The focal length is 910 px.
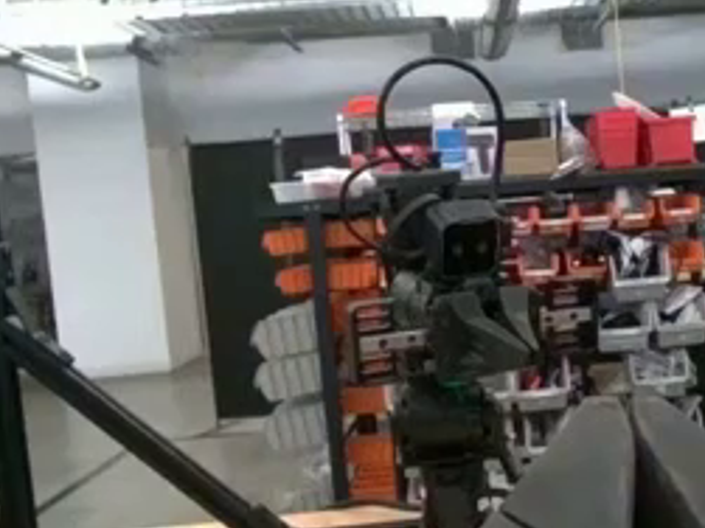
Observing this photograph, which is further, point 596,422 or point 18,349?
point 18,349

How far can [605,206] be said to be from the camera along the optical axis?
2.16 metres

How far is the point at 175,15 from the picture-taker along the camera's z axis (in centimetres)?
478.2

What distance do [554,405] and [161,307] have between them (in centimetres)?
320.3

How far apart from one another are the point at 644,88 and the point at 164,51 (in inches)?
100.75

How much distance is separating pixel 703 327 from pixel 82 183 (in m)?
3.79

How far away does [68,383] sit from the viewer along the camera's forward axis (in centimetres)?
75.2

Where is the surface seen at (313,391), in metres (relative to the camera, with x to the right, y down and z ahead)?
(-0.098, 0.362, 2.642)

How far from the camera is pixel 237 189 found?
4.36 meters

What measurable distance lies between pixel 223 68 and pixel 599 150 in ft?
10.74

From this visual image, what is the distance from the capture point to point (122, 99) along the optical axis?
5.12m

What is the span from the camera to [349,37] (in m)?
4.99

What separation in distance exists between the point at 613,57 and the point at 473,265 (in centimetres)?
438.9

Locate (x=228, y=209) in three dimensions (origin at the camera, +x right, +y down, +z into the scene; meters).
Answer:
(-0.535, -0.248, 4.353)

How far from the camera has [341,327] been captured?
2.50m

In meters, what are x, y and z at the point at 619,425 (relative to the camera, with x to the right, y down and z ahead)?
(0.028, 0.017, 0.091)

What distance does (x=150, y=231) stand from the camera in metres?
5.06

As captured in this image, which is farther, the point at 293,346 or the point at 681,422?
the point at 293,346

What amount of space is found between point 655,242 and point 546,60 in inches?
111.16

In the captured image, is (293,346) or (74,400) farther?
(293,346)

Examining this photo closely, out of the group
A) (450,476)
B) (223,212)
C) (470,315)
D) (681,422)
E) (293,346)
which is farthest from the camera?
(223,212)

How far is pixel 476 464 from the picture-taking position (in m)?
0.74

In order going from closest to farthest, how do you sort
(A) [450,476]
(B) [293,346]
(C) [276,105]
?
(A) [450,476], (B) [293,346], (C) [276,105]
